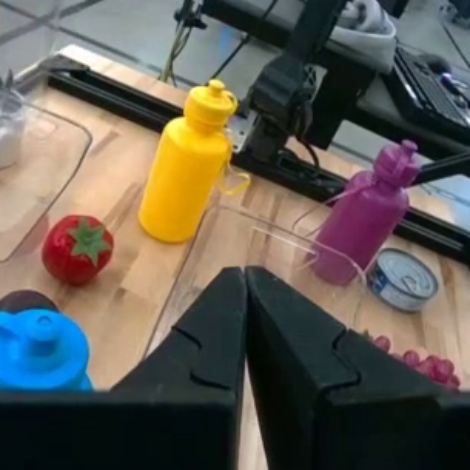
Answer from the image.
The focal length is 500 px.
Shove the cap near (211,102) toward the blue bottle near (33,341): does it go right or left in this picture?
left
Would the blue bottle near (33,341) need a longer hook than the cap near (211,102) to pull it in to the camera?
no
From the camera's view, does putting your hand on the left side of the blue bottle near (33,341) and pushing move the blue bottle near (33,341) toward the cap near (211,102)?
yes
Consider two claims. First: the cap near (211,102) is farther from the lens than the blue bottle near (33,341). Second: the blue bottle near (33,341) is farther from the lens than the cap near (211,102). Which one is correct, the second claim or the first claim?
the first claim
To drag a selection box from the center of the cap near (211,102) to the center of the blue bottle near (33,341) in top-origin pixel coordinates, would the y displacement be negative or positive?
positive
